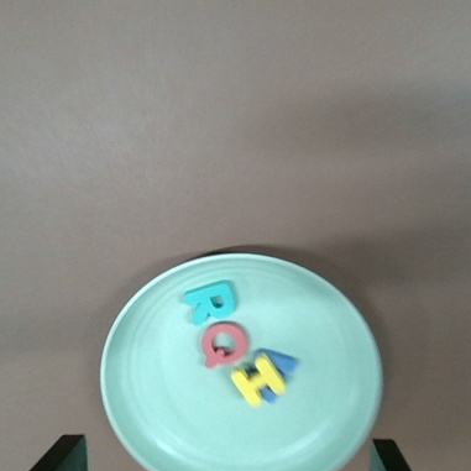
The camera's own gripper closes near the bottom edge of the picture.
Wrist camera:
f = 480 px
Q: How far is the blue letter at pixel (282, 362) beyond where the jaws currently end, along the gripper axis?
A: 190mm.
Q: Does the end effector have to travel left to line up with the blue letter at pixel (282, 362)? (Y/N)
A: N.
